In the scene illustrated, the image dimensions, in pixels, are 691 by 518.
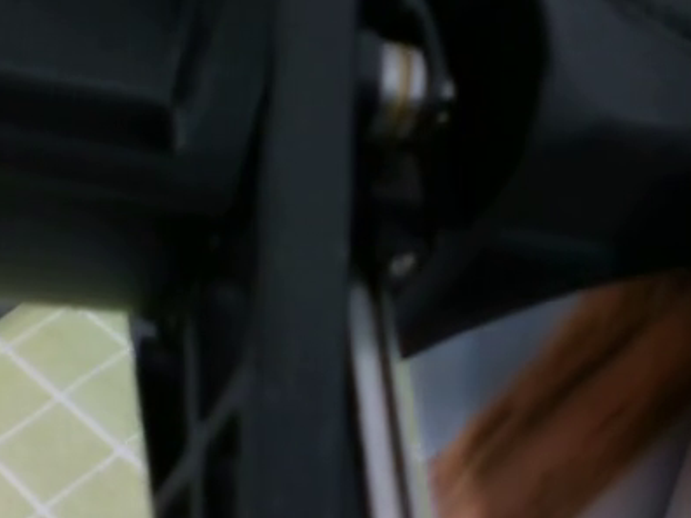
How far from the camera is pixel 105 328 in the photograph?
50.9 cm

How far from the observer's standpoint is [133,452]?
0.451 metres

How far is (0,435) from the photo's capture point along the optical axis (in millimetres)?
467

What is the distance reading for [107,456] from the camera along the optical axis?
0.451 metres

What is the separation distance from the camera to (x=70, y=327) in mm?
513

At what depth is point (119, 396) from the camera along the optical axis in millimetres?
476
